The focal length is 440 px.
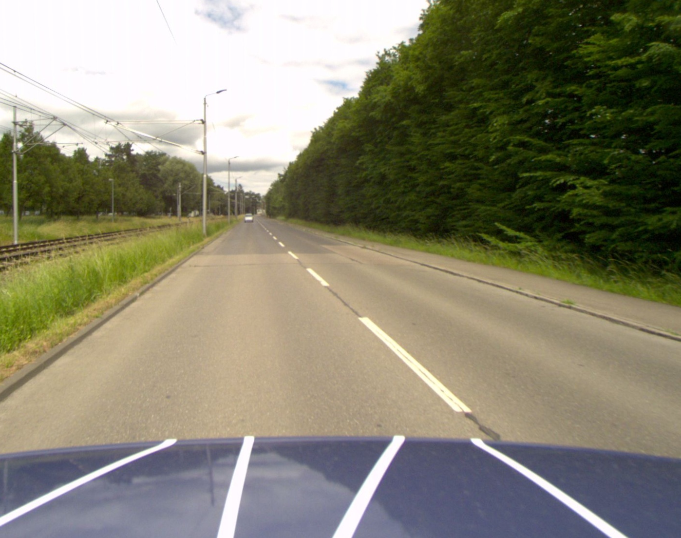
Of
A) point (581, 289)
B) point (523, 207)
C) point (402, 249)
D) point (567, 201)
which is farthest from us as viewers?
point (402, 249)

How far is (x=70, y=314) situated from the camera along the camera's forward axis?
6391mm

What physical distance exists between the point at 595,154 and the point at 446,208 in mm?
9097

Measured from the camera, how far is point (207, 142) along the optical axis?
82.3 feet

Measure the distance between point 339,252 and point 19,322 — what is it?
15044 millimetres

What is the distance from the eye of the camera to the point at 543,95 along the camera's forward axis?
14511 millimetres

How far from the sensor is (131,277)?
9831mm

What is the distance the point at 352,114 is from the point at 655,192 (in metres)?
26.3

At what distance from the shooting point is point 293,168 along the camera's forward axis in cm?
7755

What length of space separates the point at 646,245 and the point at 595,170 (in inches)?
109

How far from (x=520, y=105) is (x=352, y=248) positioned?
907 cm

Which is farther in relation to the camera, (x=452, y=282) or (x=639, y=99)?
(x=639, y=99)

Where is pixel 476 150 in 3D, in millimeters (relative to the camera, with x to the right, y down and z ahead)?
(5313, -4895, 19193)

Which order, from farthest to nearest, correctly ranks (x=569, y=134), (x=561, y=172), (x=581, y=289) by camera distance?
(x=561, y=172) → (x=569, y=134) → (x=581, y=289)

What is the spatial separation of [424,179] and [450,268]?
11.1 m

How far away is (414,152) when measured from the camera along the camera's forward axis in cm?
2513

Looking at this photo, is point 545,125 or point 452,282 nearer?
point 452,282

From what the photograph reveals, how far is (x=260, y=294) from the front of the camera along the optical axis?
929 centimetres

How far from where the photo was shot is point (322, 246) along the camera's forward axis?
73.6ft

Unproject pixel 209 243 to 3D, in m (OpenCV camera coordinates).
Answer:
(-7.10, -1.30, 22.80)

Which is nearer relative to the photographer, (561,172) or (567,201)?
(567,201)

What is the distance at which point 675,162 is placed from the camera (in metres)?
12.8

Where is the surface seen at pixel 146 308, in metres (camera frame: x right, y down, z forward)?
(-3.62, 0.76, 7.80)
